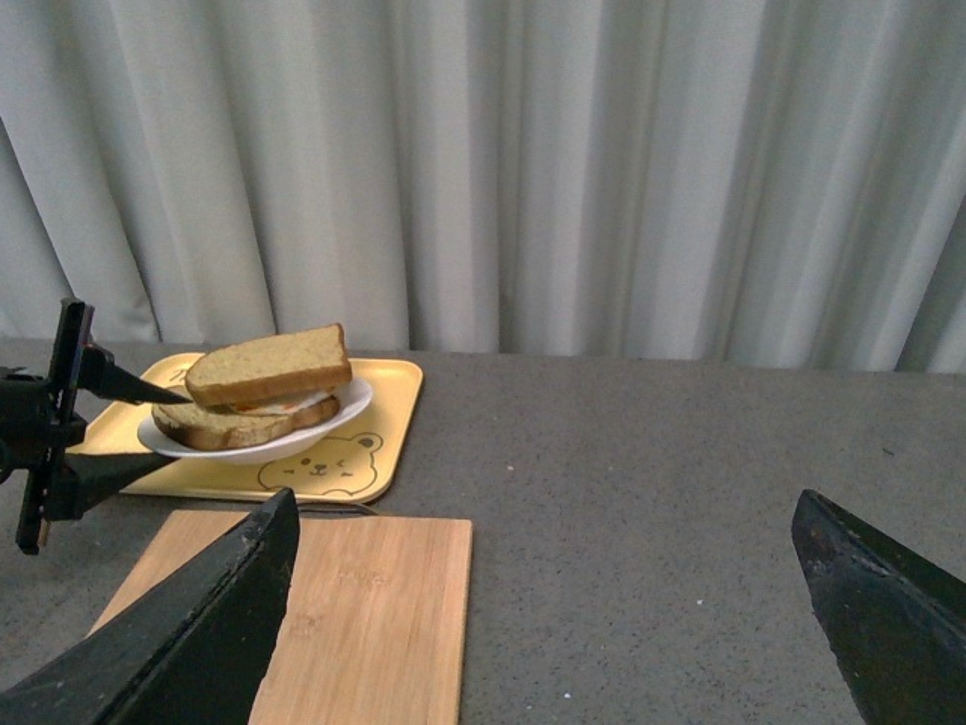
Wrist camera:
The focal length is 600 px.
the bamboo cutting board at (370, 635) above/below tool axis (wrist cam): down: 10.3 inches
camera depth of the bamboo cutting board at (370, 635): 14.8 inches
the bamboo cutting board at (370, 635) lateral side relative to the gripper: left
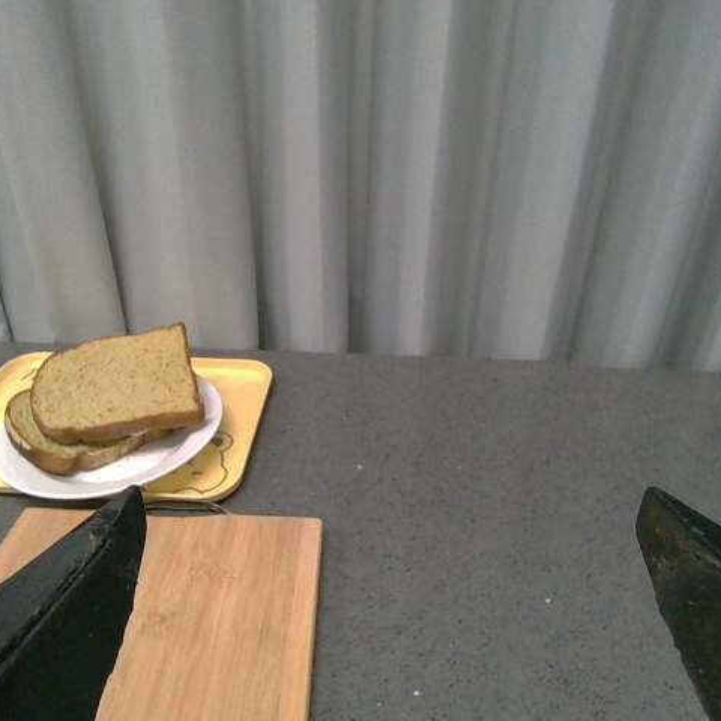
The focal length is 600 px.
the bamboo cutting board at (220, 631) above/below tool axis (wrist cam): down: 10.5 inches
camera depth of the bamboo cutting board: 14.9 inches
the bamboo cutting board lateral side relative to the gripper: left
